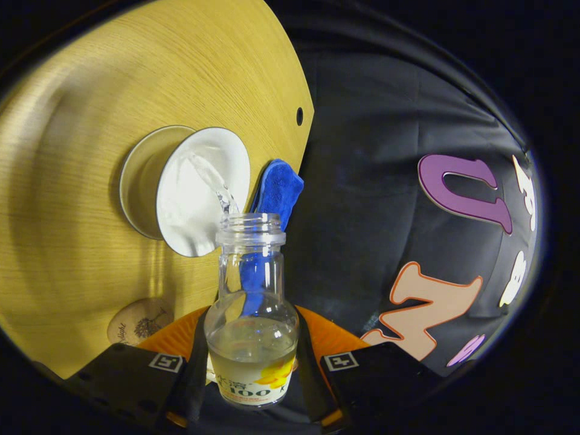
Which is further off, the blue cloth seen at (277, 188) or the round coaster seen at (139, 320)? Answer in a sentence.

Of the blue cloth seen at (277, 188) and the round coaster seen at (139, 320), the camera is farther from the blue cloth.

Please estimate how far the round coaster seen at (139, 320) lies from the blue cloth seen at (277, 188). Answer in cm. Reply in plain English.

Straight-line distance, the round coaster seen at (139, 320) to the blue cloth seen at (277, 188): 30.7 centimeters.

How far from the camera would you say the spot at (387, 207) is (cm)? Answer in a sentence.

The camera depth at the spot at (387, 207) is 46.4 centimeters.

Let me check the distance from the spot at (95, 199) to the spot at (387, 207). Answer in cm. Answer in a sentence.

The spot at (95, 199) and the spot at (387, 207) are 54.7 centimeters apart.

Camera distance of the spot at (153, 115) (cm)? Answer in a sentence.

The camera is separated from the spot at (153, 115) by 10.5 centimeters.

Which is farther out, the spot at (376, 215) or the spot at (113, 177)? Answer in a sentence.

Of the spot at (376, 215) and the spot at (113, 177), the more distant from the viewpoint is the spot at (376, 215).

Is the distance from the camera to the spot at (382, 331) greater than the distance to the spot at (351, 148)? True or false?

false

